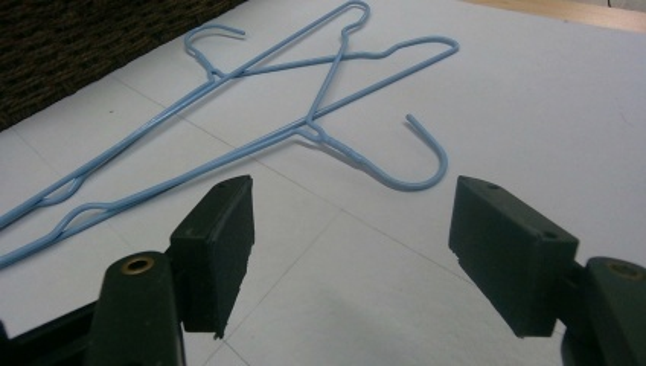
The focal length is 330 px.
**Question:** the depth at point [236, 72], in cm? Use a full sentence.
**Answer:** Point [236, 72] appears at a camera distance of 30.0cm.

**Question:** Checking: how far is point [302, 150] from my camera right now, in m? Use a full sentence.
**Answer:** From where the picture was taken, point [302, 150] is about 0.233m away.

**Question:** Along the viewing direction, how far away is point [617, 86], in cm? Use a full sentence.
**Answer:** Seen from the camera, point [617, 86] lies at a depth of 24.6cm.

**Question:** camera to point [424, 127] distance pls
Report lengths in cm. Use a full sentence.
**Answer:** Point [424, 127] has a depth from the camera of 23.7cm.

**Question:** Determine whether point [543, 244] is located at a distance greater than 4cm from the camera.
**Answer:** yes

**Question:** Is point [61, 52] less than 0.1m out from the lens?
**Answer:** no

